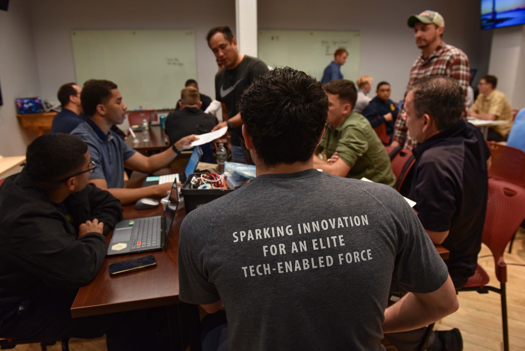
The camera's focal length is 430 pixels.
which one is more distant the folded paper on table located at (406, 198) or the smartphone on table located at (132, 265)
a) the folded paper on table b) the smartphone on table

a) the folded paper on table

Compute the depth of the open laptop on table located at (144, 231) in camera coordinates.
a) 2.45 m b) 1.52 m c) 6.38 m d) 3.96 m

b) 1.52 m

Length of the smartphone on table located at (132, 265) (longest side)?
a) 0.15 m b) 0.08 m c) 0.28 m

a) 0.15 m

